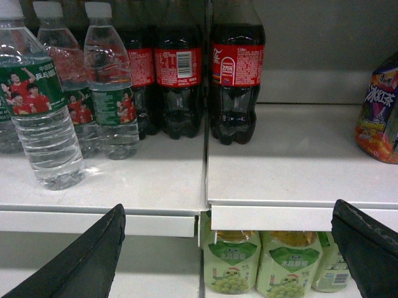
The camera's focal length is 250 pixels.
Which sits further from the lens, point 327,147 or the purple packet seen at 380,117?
point 327,147
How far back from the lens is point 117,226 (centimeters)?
~9.2 centimeters
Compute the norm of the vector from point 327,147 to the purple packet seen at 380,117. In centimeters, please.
~8.8 centimeters
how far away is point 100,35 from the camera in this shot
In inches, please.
~12.9 inches
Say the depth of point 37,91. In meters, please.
~0.268 meters
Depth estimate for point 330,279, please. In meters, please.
~0.434 meters
